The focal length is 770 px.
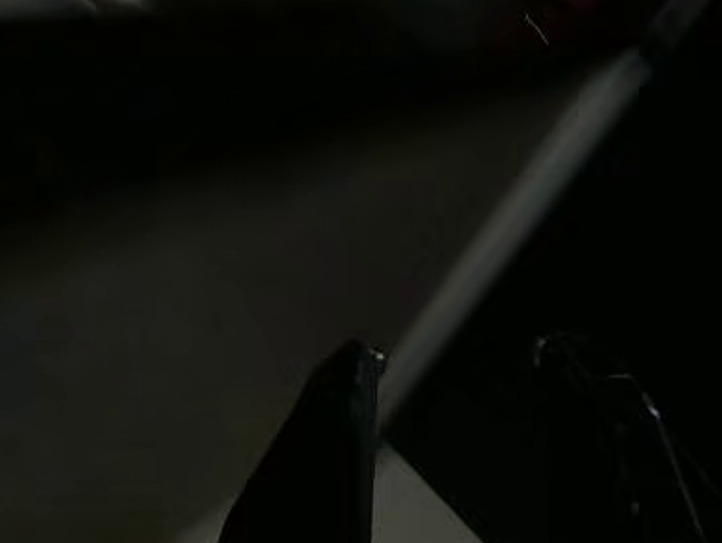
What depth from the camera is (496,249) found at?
0.884 metres

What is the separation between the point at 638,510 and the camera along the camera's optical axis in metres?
0.072

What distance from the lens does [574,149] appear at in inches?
33.22

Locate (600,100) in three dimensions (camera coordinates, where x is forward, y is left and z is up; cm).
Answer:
(82.6, -26.3, 18.9)

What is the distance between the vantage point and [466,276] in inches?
33.70

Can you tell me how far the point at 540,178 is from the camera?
0.799 metres

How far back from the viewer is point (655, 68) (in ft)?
2.665

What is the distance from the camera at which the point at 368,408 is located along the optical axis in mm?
97

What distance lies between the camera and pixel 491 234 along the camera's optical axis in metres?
0.797

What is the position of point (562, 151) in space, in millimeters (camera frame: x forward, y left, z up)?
(806, -215, 130)

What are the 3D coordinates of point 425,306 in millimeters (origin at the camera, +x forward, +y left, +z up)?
(807, -67, -34)

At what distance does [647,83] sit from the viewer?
0.819m
